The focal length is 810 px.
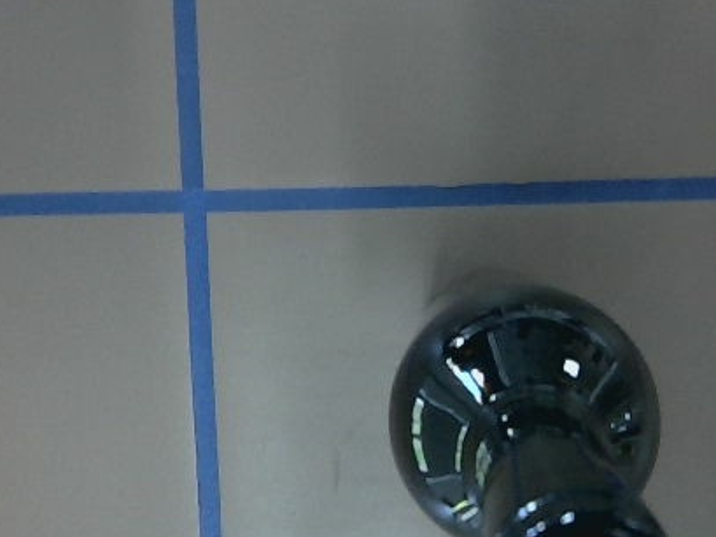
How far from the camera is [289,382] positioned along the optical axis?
36.9 centimetres

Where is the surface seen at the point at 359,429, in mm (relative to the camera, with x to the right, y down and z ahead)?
(1, 73, 366)

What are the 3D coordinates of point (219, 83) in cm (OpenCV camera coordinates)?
(-5.9, -8.0, 36.6)

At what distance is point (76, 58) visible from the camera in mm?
373

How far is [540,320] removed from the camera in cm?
20.2

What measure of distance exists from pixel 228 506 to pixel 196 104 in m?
0.182

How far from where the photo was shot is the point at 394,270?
36.1 centimetres

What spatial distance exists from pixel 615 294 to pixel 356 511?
154 millimetres

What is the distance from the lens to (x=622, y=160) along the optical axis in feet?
1.140

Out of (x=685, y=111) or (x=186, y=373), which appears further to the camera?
(x=186, y=373)

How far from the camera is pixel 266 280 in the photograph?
368mm

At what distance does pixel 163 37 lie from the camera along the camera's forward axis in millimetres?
368

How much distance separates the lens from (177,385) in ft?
1.230

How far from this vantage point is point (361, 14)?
35.8cm

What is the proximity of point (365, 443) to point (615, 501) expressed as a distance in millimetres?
259

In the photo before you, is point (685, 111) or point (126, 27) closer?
point (685, 111)

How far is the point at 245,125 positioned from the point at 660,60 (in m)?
0.182

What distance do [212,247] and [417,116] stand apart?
0.108m

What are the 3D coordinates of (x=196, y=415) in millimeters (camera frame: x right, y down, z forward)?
(-73, 67, 375)

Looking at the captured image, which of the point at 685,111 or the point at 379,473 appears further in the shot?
the point at 379,473

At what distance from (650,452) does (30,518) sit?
29.9 centimetres
